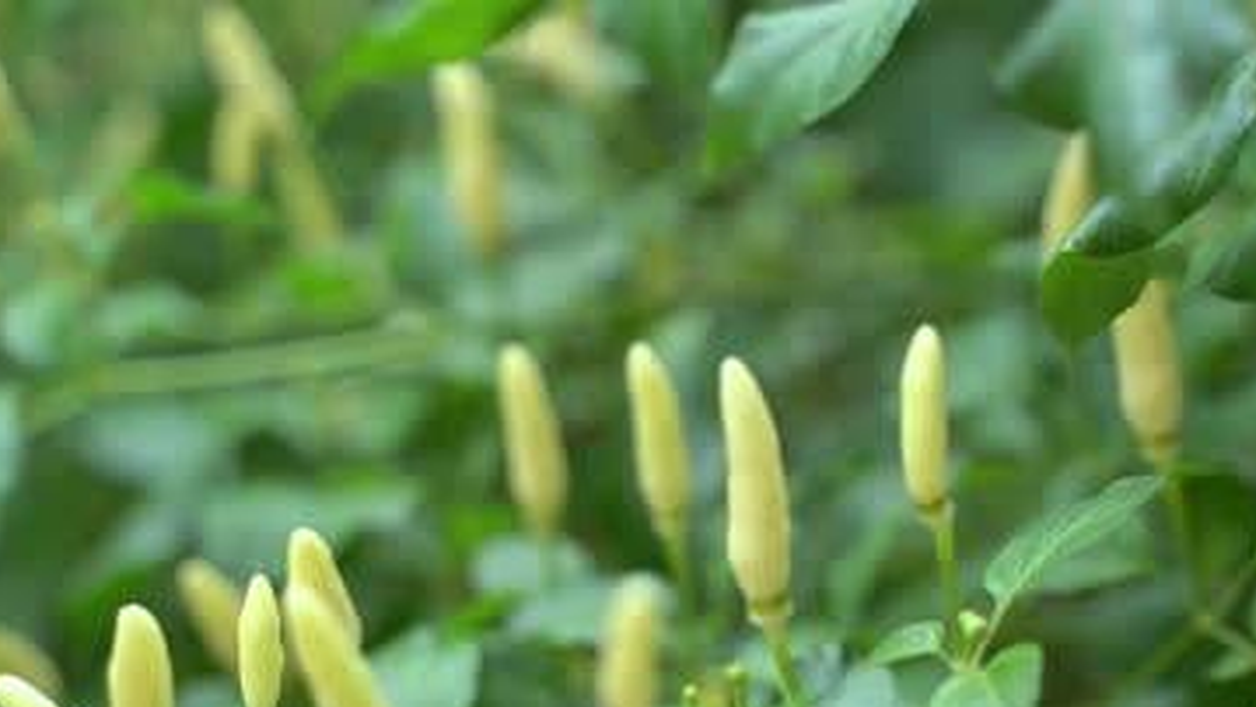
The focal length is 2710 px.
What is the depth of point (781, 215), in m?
0.523
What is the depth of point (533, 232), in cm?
50.8
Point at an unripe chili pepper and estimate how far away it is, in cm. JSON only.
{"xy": [757, 498], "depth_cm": 30.5}
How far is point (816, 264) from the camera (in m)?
0.517
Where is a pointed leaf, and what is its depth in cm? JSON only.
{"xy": [1065, 537], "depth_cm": 30.2}
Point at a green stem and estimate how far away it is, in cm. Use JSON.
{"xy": [229, 369], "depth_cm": 46.8}
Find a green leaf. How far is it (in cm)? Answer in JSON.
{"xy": [1159, 131], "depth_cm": 32.9}
